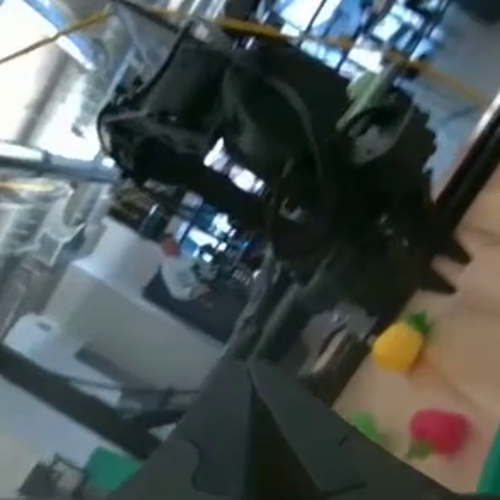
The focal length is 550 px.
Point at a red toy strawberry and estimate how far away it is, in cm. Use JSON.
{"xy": [439, 427], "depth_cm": 45.1}
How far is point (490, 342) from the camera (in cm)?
48.9
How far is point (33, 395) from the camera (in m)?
0.799
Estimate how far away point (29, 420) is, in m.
4.785
